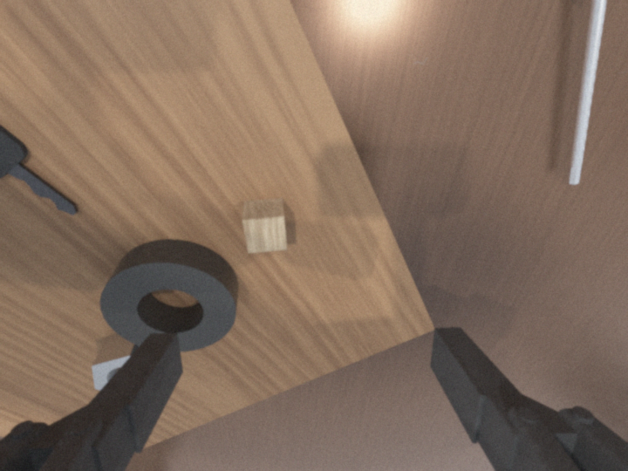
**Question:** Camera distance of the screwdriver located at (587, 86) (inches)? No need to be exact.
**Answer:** Roughly 5 inches

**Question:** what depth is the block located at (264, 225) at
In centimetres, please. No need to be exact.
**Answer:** Roughly 14 centimetres

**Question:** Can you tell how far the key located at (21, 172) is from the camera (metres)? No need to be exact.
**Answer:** Roughly 0.13 metres

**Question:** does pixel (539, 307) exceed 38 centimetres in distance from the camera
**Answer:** No

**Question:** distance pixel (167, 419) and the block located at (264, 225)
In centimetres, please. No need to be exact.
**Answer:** Roughly 21 centimetres

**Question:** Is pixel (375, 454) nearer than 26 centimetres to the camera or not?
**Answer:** No

